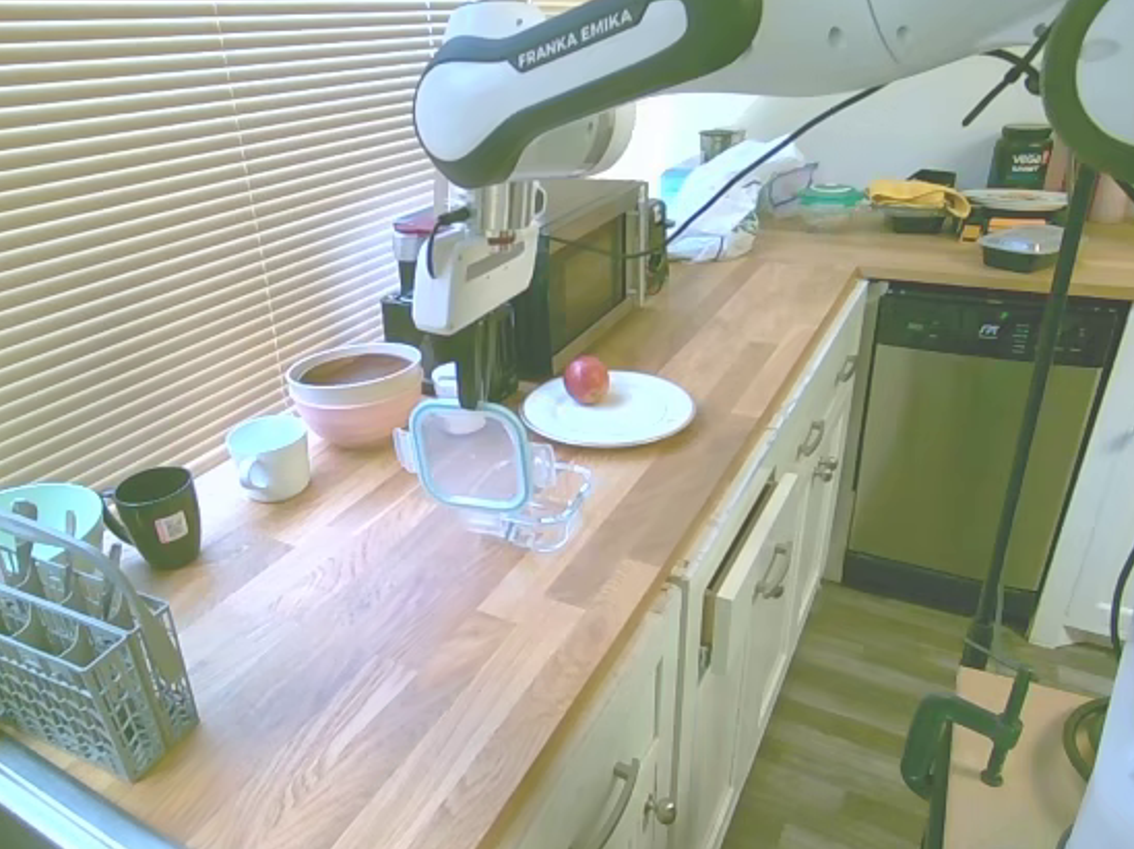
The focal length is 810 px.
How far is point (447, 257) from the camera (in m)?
0.653
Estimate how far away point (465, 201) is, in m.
0.681
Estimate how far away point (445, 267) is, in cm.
65.4
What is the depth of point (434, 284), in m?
0.660
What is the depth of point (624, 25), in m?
0.459
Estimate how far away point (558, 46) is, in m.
0.487
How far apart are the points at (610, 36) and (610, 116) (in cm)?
13.4
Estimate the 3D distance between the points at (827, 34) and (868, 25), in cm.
2.0
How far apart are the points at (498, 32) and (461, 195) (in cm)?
12.7
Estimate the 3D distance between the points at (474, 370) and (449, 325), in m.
0.108
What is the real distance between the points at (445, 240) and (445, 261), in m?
0.019
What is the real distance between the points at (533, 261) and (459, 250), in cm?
17.5
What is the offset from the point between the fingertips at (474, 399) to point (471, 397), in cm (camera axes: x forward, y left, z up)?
-0.9, 0.2, 0.2
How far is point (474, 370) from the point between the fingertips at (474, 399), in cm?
3.9
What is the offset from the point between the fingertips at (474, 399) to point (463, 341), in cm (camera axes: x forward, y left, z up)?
-4.1, 0.8, 5.3
